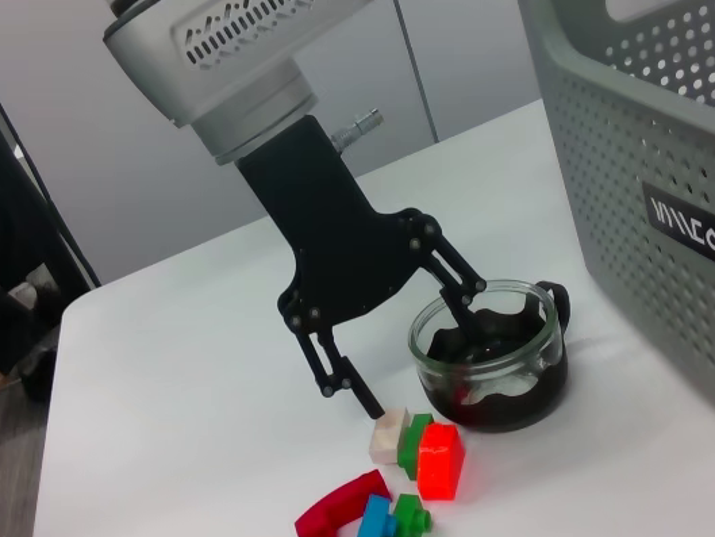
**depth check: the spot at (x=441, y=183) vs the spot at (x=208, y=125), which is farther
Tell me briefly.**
the spot at (x=441, y=183)

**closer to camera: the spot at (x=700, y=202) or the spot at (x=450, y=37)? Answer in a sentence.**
That's the spot at (x=700, y=202).

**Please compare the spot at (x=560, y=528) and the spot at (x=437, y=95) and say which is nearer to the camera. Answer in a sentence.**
The spot at (x=560, y=528) is nearer.

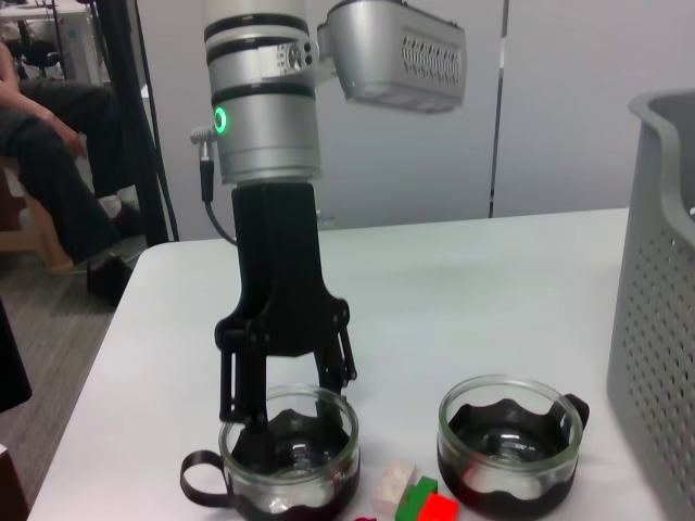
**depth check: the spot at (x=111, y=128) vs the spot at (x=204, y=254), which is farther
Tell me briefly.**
the spot at (x=111, y=128)

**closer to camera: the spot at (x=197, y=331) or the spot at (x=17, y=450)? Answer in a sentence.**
That's the spot at (x=197, y=331).

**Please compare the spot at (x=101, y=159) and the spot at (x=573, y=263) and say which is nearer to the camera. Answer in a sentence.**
The spot at (x=573, y=263) is nearer.

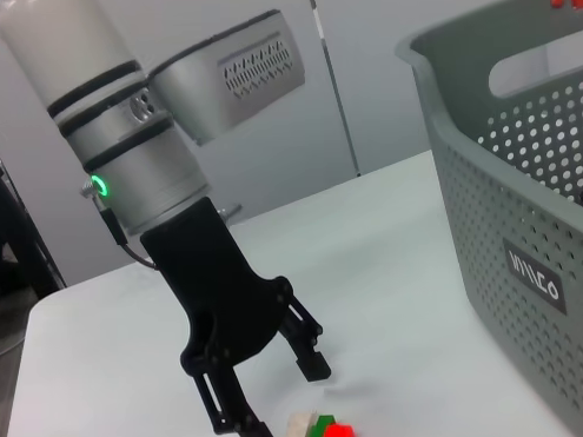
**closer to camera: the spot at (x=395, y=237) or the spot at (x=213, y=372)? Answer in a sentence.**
That's the spot at (x=213, y=372).

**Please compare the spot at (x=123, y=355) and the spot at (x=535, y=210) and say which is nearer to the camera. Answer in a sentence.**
The spot at (x=535, y=210) is nearer.

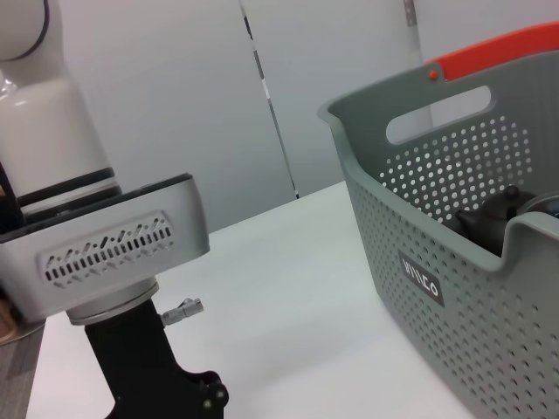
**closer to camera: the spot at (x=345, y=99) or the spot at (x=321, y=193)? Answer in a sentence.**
That's the spot at (x=345, y=99).

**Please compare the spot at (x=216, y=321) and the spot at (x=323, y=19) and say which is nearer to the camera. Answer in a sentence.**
The spot at (x=216, y=321) is nearer.

